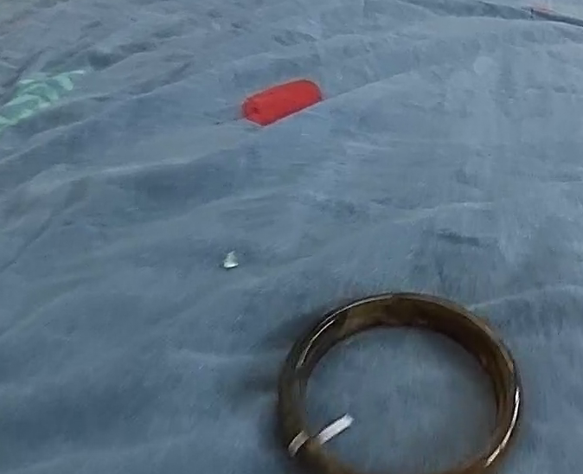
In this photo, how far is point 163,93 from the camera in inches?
12.22

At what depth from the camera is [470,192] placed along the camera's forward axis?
225 millimetres

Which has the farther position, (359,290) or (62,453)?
(359,290)

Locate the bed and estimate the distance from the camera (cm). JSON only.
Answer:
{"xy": [145, 247], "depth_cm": 21.0}

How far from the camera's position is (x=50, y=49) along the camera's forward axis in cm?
41.2

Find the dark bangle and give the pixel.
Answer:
[400, 400]

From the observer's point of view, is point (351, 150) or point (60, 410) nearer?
point (60, 410)

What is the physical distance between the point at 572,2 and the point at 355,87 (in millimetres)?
349

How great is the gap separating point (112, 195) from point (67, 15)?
0.36m

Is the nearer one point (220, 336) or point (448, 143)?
point (220, 336)

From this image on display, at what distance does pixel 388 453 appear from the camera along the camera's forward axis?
5.63 inches

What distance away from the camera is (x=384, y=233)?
8.18 inches

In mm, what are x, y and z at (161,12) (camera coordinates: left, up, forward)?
(114, 202, 433)

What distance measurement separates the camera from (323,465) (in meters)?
0.14

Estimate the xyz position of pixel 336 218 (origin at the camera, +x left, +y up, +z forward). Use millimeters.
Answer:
(-18, 8, 216)

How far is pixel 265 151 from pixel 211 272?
0.08m

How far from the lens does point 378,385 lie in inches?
6.32

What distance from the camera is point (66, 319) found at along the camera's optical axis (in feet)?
0.61

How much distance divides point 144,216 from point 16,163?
0.11 meters
